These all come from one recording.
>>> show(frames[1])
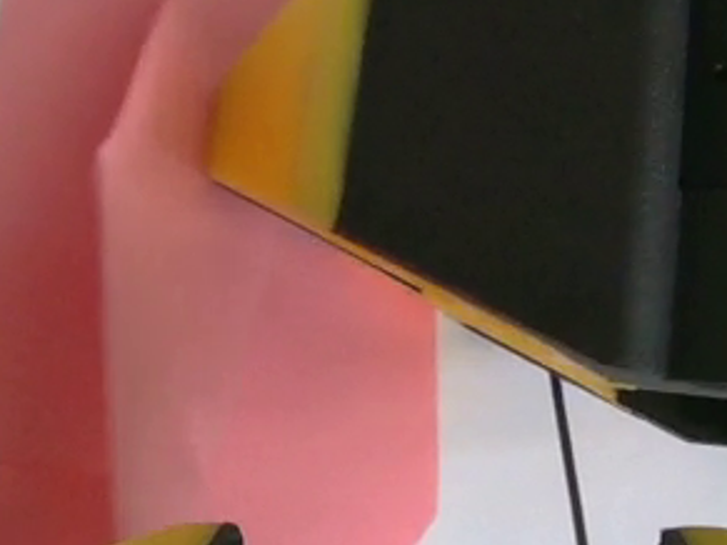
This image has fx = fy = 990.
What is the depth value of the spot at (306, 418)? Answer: 6.7 in
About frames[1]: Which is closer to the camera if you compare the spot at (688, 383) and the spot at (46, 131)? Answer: the spot at (688, 383)
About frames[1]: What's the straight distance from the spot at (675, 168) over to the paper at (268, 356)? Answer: 3.5 in
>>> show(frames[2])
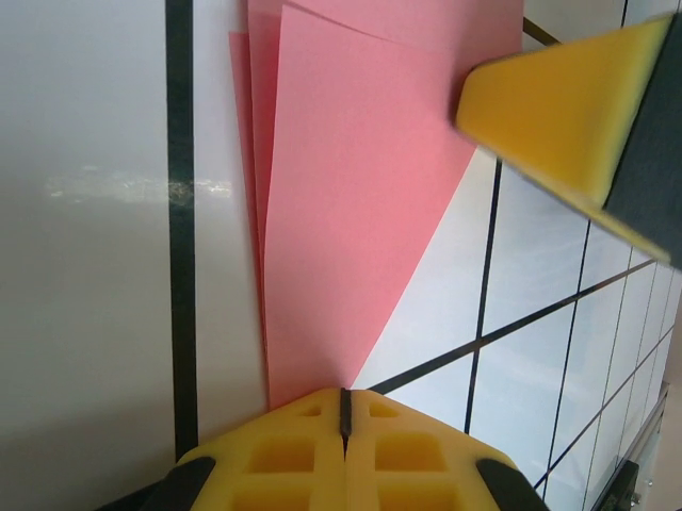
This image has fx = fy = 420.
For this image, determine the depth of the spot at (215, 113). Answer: 2.6 in
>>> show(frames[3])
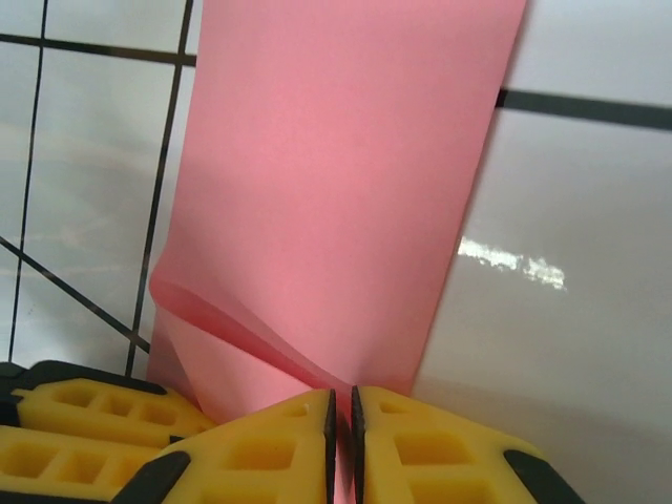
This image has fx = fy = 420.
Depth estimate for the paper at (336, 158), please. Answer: 4.1 in
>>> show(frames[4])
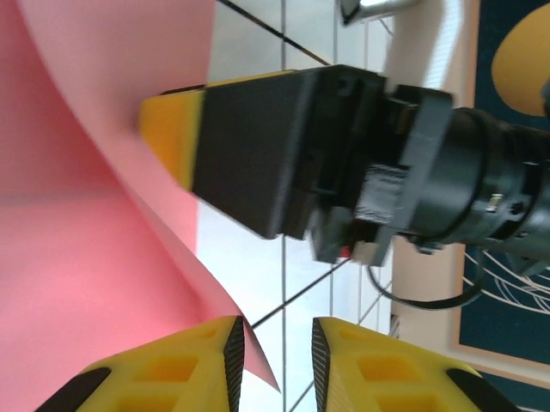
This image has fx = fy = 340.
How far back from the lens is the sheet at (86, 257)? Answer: 5.1 in
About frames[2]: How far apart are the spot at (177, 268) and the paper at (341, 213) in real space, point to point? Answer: 1.4 in
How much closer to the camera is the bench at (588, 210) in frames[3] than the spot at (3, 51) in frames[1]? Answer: 2.7 in
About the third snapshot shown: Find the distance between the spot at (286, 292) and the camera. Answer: 4.5 in
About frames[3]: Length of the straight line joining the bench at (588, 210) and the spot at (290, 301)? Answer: 2.9 in
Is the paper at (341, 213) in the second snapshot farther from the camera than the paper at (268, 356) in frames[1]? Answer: no
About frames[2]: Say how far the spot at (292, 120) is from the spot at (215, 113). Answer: 0.6 in
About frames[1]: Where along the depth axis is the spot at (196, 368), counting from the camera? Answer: 6.2 in
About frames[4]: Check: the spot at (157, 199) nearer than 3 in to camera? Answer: no
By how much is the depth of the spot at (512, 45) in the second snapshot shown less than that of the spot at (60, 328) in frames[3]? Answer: 2.5 in
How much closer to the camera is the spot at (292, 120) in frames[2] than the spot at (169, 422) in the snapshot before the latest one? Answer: 2.0 in
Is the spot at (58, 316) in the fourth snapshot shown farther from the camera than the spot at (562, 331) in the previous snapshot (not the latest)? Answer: yes
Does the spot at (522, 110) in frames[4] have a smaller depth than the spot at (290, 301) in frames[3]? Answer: no
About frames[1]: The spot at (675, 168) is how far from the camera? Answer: 3.7 in
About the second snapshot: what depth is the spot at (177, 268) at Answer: 2.6 in
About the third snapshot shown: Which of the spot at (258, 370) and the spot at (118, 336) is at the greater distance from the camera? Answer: the spot at (118, 336)
